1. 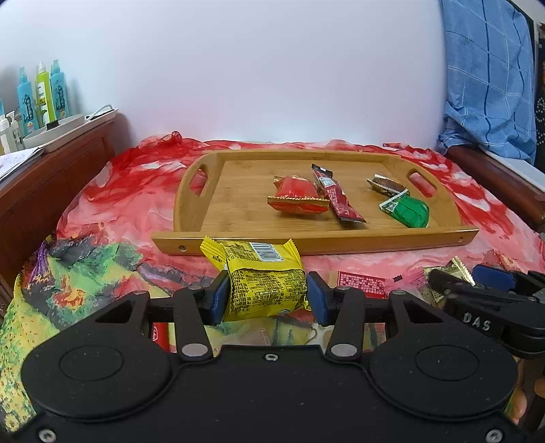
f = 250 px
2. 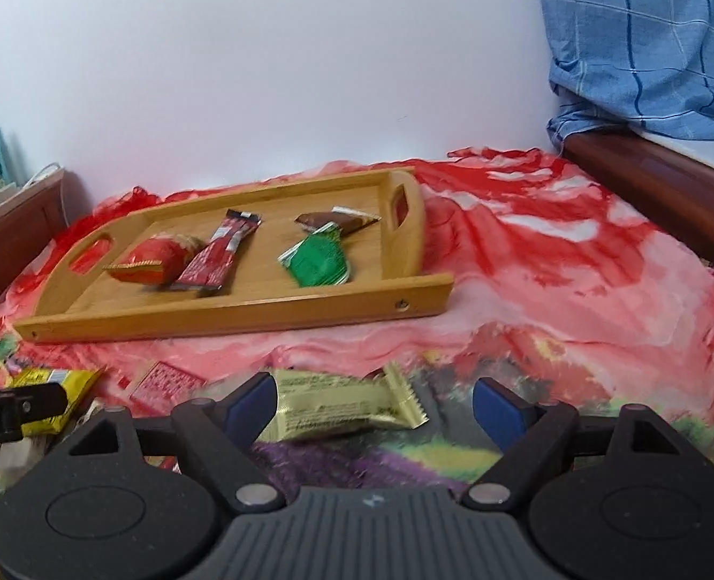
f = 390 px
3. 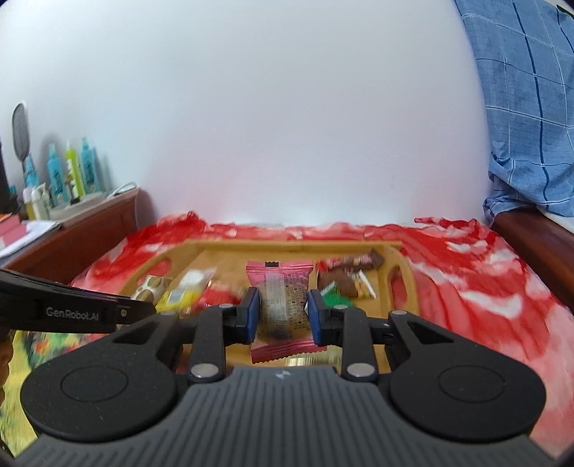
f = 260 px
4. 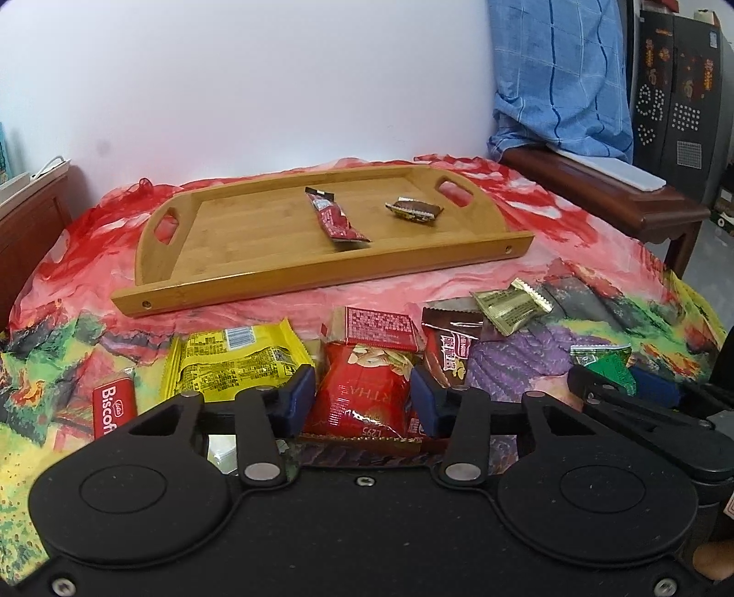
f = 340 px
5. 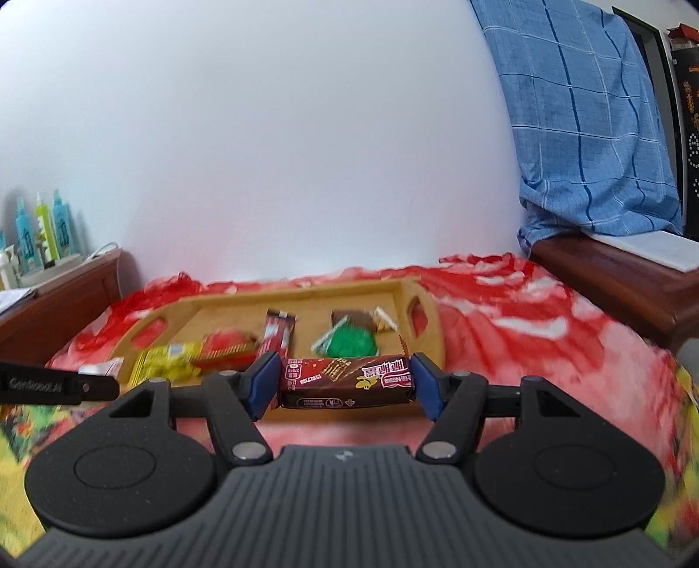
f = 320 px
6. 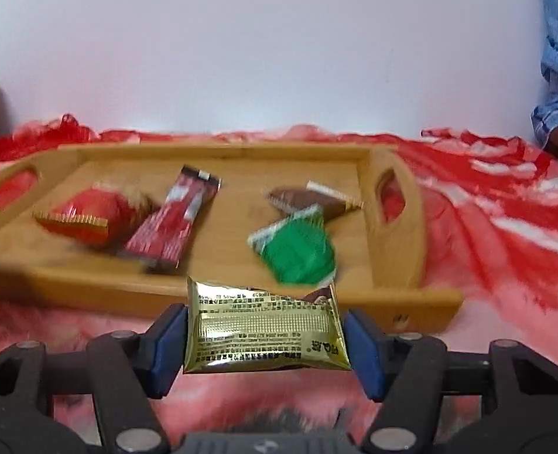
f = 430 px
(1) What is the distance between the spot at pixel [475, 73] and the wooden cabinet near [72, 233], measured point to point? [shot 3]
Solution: Approximately 39.4 inches
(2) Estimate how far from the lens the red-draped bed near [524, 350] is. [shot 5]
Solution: Approximately 11.4 inches
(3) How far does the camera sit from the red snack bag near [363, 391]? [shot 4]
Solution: Approximately 5.4 inches
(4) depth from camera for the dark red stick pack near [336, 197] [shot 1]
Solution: Approximately 11.9 inches
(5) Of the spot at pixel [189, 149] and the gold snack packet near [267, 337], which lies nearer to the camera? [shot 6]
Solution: The gold snack packet near [267, 337]
